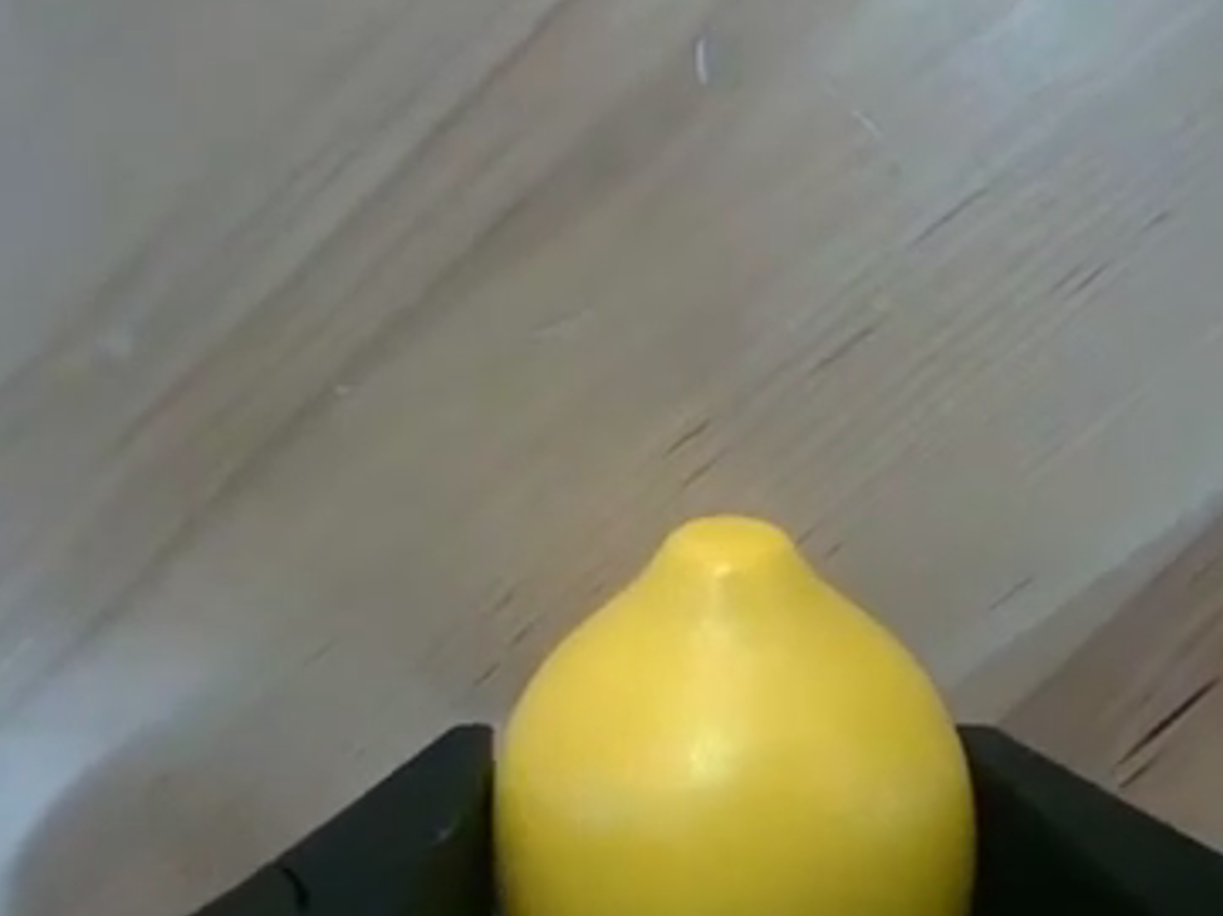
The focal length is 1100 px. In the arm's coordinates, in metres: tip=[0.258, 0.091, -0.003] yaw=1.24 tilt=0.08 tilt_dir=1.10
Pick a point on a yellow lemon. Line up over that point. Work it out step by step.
Yellow lemon: at (734, 819)
Where the gripper would land: (745, 785)
Gap right in the picture ≈ -0.005 m
Gap up in the picture ≈ 0.010 m, after correcting for the viewing angle (in raw pixels, the point is below the landing spot)
Picture right, in the arm's axes = (cos(yaw), sin(yaw)) = (cos(1.24), sin(1.24)) = (0.325, 0.946)
Picture up, in the arm's axes = (-sin(yaw), cos(yaw)) = (-0.946, 0.325)
Move = gap right × picture right + gap up × picture up = -0.005 × (0.325, 0.946) + 0.010 × (-0.946, 0.325) = (-0.011, -0.001) m
Goal = tip + move = (0.258, 0.091) + (-0.011, -0.001) = (0.247, 0.090) m
Length of the move = √((-0.011)² + (-0.001)²) = 0.011 m
Lined up before moving (within 0.02 m)? 0.011 < 0.02, so yes
